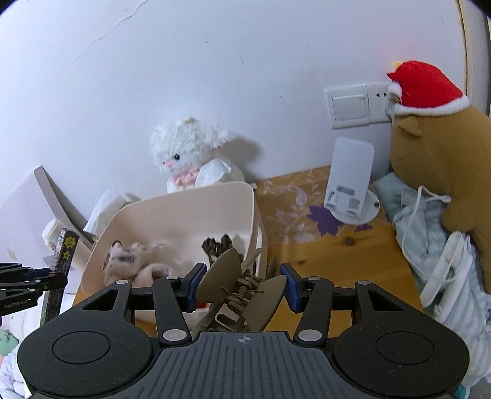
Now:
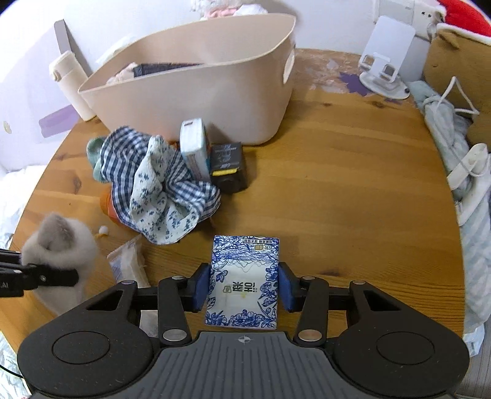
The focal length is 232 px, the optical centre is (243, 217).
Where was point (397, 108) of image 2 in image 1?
[368, 236]
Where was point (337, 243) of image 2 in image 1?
out of view
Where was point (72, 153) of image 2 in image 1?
hidden
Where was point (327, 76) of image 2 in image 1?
[298, 218]
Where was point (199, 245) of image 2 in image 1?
out of view
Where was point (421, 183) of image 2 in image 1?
hidden
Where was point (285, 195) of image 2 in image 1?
hidden
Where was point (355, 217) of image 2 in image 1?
hidden
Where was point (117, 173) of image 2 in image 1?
hidden
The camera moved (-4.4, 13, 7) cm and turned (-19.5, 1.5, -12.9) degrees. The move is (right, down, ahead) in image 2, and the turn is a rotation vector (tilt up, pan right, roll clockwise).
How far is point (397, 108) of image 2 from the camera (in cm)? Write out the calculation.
Match in image 1: (368, 236)
Lens distortion: too large to triangulate
Depth by eye ≈ 27.3 cm
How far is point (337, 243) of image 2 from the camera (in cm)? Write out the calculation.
Match in image 1: out of view, so can't triangulate
Depth by eye ≈ 19.8 cm
